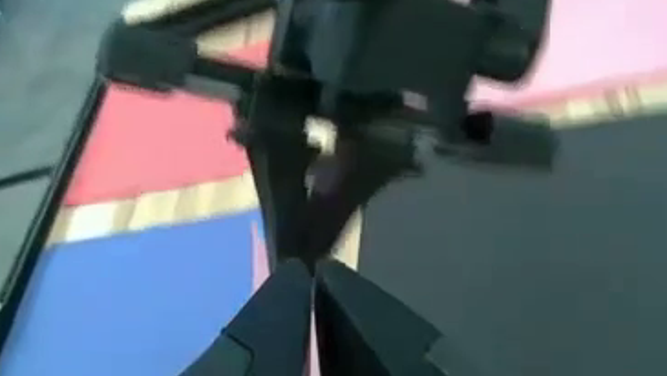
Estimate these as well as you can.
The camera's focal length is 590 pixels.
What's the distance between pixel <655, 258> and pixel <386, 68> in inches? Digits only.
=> 13.3
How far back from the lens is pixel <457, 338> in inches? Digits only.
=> 17.8
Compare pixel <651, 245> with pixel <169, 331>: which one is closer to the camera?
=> pixel <651, 245>
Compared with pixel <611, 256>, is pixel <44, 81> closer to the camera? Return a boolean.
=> False
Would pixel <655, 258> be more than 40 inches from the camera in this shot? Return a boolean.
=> False
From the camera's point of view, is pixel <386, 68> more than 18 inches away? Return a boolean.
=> False
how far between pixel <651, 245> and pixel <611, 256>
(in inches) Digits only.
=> 1.1
